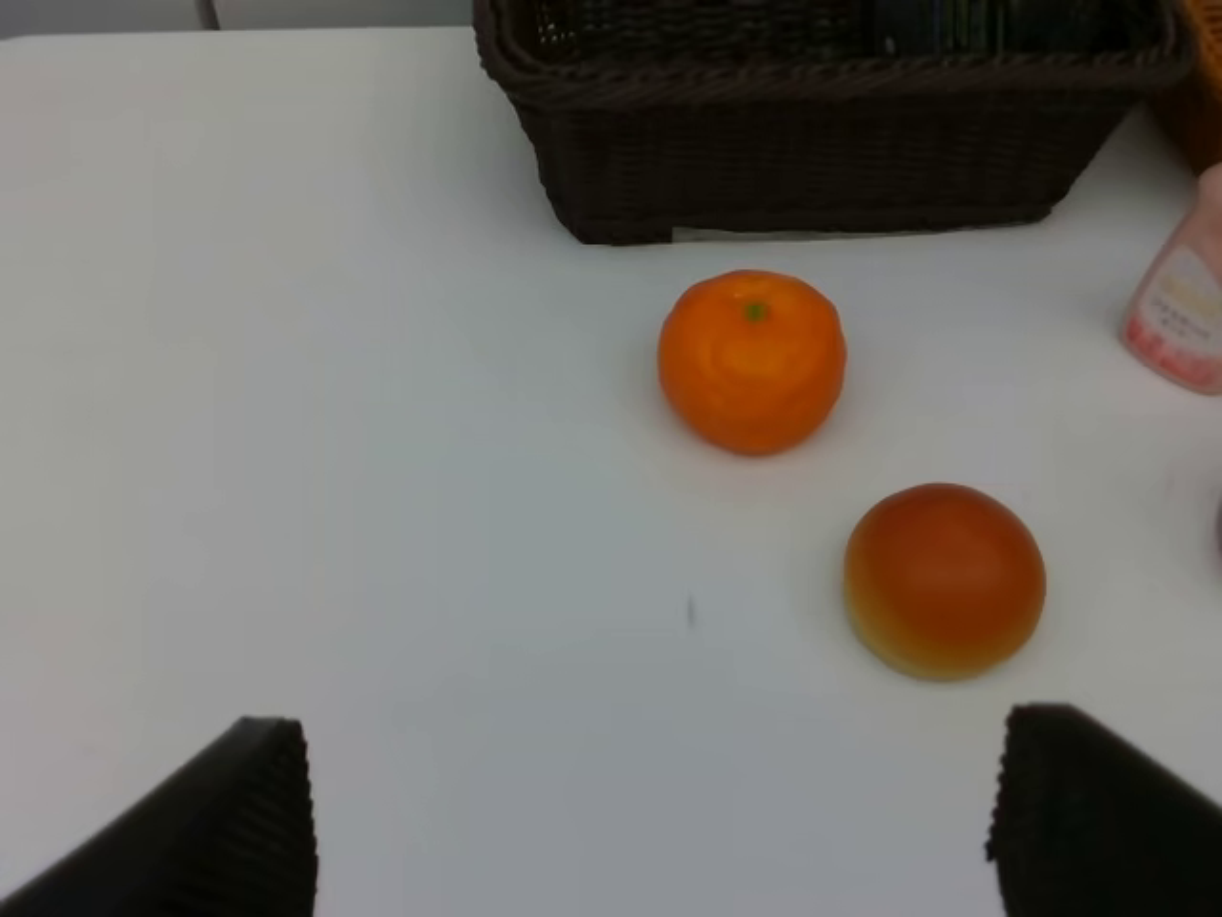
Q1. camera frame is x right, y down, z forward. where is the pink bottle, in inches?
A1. (8.1, -2.5, 16.9)

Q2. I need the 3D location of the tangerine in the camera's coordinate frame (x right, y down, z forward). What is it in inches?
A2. (1.8, -1.5, 16.2)

